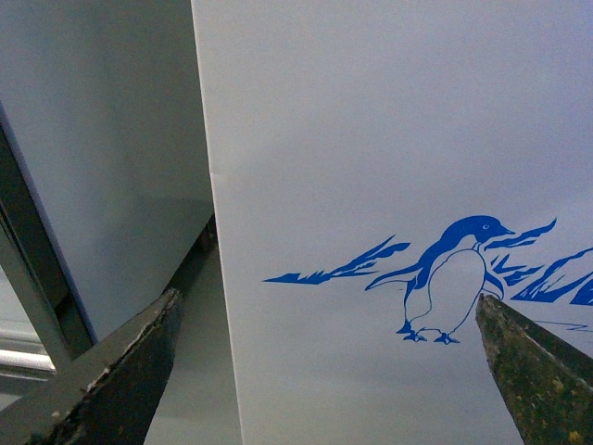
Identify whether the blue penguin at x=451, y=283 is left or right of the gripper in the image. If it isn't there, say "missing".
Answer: In this image, the blue penguin at x=451, y=283 sits on the gripper's right.
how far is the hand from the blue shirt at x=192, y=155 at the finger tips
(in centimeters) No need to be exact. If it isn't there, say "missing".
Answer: missing
